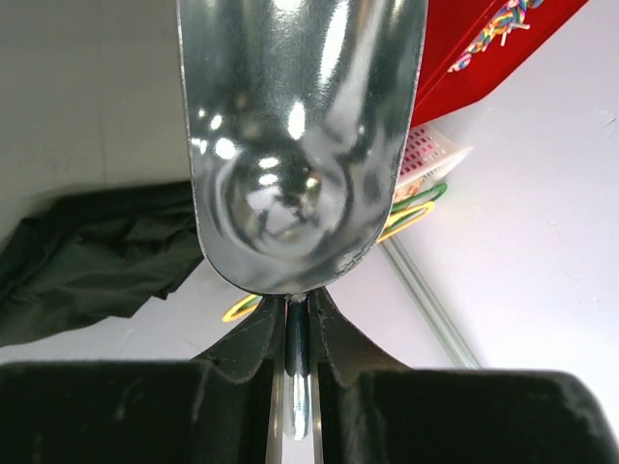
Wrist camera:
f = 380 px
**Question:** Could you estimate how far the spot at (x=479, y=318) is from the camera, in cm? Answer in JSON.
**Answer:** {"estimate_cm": 71.5}

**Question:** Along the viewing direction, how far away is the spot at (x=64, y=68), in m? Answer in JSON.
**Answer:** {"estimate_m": 0.201}

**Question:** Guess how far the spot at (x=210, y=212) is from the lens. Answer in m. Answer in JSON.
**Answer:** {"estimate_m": 0.101}

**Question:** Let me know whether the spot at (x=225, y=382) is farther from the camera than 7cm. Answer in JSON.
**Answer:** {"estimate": false}

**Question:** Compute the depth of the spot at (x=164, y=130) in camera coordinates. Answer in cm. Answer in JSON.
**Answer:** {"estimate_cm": 29.7}

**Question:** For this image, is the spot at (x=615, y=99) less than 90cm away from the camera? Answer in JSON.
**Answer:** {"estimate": true}

